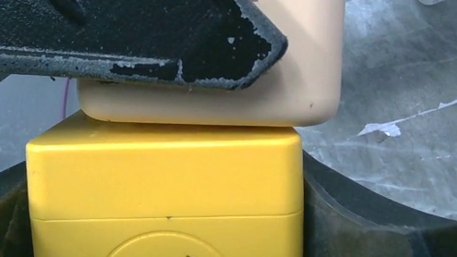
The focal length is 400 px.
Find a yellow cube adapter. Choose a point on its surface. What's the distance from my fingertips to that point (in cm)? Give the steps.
Where the fingertips would meet: at (180, 135), depth ≈ 14.9 cm
Yellow cube adapter: at (165, 202), depth ≈ 8.2 cm
Ahead = object depth - fingertip depth = 8.2 - 14.9 = -6.7 cm
Right of the fingertips ≈ -0.1 cm
Down from the fingertips ≈ 0.6 cm
Distance = √(ahead² + right² + down²) = √((-6.7)² + (-0.1)² + 0.6²) = 6.7 cm
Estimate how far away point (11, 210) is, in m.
0.080
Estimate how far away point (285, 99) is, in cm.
7.9
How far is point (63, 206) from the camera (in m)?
0.083
